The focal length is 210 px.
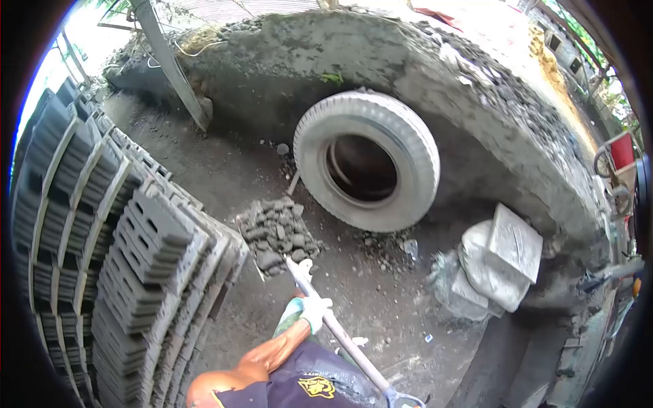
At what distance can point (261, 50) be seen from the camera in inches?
33.13

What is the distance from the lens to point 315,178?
113.5 cm

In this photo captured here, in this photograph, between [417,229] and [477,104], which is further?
[417,229]

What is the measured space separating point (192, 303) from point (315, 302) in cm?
65.2

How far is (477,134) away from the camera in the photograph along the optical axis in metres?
0.77

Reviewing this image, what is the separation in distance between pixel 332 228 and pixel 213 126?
1.25 meters

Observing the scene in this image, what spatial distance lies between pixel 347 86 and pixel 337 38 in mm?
255

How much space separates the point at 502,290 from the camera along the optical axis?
795 mm

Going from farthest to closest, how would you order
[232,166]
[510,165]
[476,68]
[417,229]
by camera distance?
1. [232,166]
2. [417,229]
3. [510,165]
4. [476,68]

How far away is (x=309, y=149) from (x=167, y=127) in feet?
5.16

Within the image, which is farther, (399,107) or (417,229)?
(417,229)

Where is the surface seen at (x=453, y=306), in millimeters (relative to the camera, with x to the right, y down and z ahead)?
(793, 646, 1072)

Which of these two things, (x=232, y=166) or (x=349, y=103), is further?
(x=232, y=166)

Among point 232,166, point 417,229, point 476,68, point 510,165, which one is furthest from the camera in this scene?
point 232,166

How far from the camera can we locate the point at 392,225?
1.09 m

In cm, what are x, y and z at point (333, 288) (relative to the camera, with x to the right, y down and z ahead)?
(1.6, 49.3, 119.9)

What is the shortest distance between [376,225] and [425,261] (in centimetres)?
40.5

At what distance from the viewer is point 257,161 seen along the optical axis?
4.657ft

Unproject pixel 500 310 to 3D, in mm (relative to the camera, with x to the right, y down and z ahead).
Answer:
(1044, 634, 850)

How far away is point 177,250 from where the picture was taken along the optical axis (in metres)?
0.63

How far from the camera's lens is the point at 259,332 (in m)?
1.09

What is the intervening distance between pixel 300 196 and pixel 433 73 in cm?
103.4

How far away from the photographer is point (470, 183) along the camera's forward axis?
903mm
